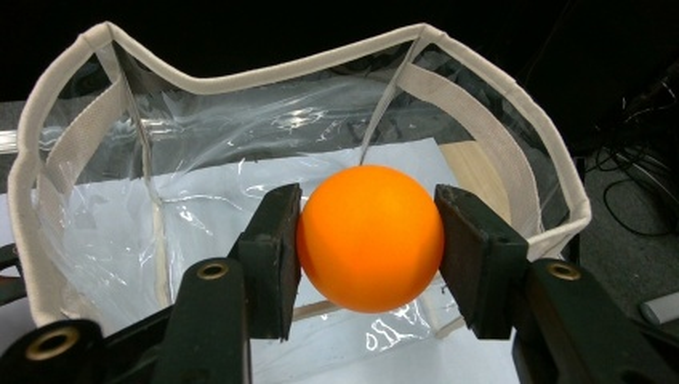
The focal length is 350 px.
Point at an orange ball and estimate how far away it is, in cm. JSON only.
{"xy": [369, 226], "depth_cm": 8.6}
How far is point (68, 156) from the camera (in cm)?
19.4
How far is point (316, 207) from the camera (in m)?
0.093
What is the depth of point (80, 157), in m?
0.203
